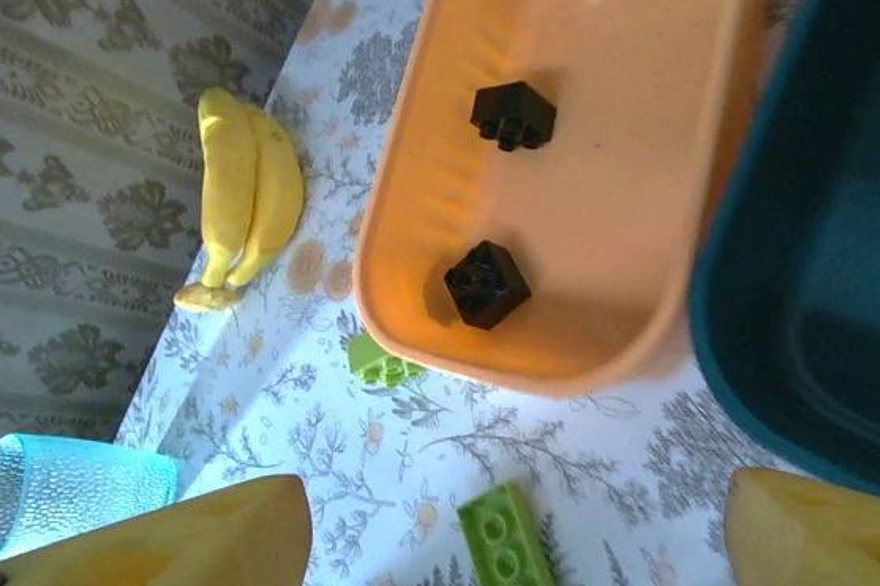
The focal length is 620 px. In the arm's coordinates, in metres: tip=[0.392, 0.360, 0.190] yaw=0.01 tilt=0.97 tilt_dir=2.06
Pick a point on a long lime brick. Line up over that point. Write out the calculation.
Long lime brick: pixel (511, 561)
Spot straight below the gripper: (775, 503)
Error right in the image ~ -0.113 m
Error up in the image ~ -0.021 m
Image right, in the arm's axes = (cos(yaw), sin(yaw)) = (cos(0.01), sin(0.01)) = (1.000, 0.010)
Image up, in the arm's axes = (-sin(yaw), cos(yaw)) = (-0.010, 1.000)
Move = error right * image right + error up * image up = -0.113 * (1.000, 0.010) + (-0.021) * (-0.010, 1.000) = (-0.113, -0.022) m
Goal = tip + move = (0.392, 0.360) + (-0.113, -0.022) = (0.279, 0.338) m
Distance to move = sqrt((-0.113)**2 + (-0.022)**2) = 0.115 m
Lined up before the move (within 0.02 m)? 0.115 >= 0.02, so no
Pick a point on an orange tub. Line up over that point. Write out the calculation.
Orange tub: pixel (632, 32)
Spot straight below the gripper: (775, 503)
Error right in the image ~ -0.029 m
Error up in the image ~ 0.225 m
Image right, in the arm's axes = (cos(yaw), sin(yaw)) = (cos(0.01), sin(0.01)) = (1.000, 0.010)
Image up, in the arm's axes = (-sin(yaw), cos(yaw)) = (-0.010, 1.000)
Move = error right * image right + error up * image up = -0.029 * (1.000, 0.010) + 0.225 * (-0.010, 1.000) = (-0.031, 0.225) m
Goal = tip + move = (0.392, 0.360) + (-0.031, 0.225) = (0.361, 0.585) m
Distance to move = sqrt((-0.031)**2 + 0.225**2) = 0.227 m
Lined up before the move (within 0.02 m)? 0.227 >= 0.02, so no
